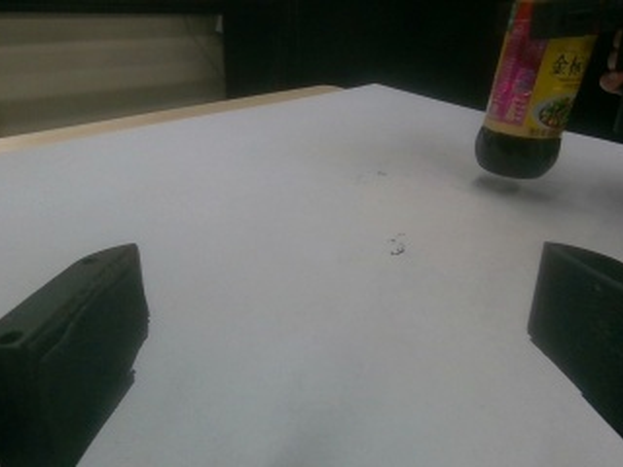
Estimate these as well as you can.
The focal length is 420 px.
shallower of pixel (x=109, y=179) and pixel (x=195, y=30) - pixel (x=109, y=179)
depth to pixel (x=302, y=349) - 0.199 m
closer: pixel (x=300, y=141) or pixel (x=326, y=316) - pixel (x=326, y=316)
